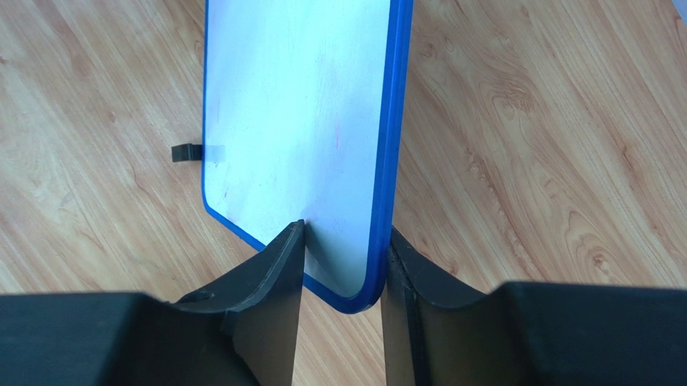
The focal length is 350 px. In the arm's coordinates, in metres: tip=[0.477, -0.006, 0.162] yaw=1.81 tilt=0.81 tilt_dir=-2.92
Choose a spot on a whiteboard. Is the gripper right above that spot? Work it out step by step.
Whiteboard: pixel (298, 121)
Where the gripper would land: (337, 231)
Gap right in the image ≈ -0.016 m
Gap up in the image ≈ 0.048 m
Image right, in the arm's axes = (cos(yaw), sin(yaw)) = (cos(1.81), sin(1.81)) = (-0.237, 0.972)
Image up, in the arm's axes = (-sin(yaw), cos(yaw)) = (-0.972, -0.237)
Move = gap right * image right + gap up * image up = -0.016 * (-0.237, 0.972) + 0.048 * (-0.972, -0.237) = (-0.043, -0.027) m
Target = tip + move = (0.477, -0.006) + (-0.043, -0.027) = (0.434, -0.033) m
Length of the move = sqrt((-0.043)^2 + (-0.027)^2) = 0.051 m
Lined up (within 0.02 m)? 0.051 >= 0.02, so no
